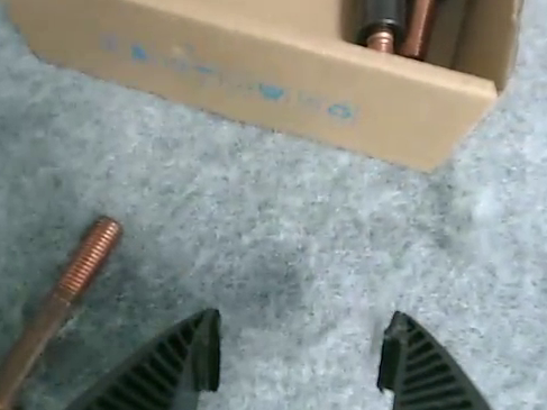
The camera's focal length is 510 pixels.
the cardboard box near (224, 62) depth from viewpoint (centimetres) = 15.5
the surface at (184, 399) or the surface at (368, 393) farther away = surface at (368, 393)
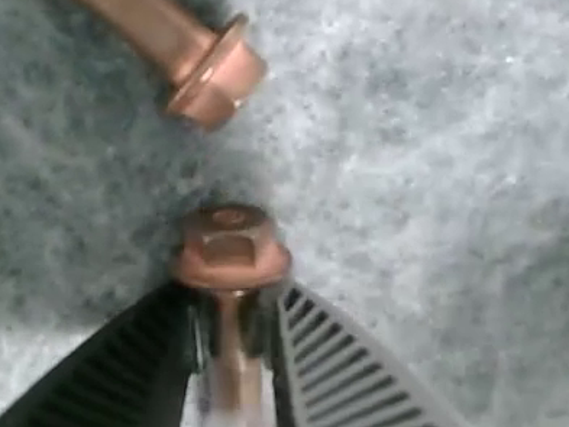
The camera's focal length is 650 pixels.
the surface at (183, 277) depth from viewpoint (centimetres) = 11.0
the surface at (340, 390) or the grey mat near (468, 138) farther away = grey mat near (468, 138)
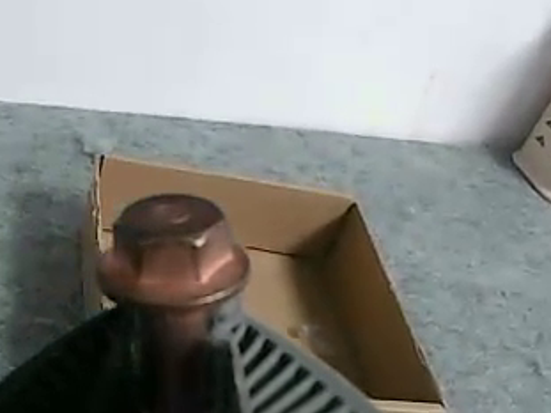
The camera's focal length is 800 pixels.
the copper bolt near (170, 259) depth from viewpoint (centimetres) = 9.9
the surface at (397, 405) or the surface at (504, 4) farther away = surface at (504, 4)
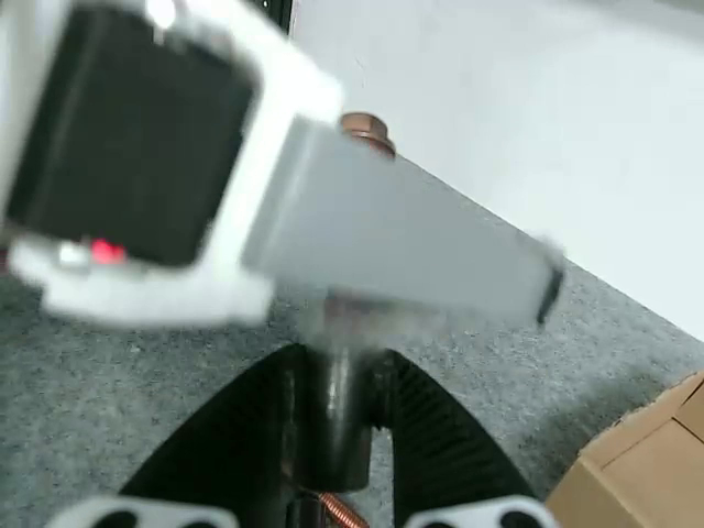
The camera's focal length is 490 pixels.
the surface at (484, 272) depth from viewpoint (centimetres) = 9.0
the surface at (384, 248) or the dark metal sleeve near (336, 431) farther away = dark metal sleeve near (336, 431)
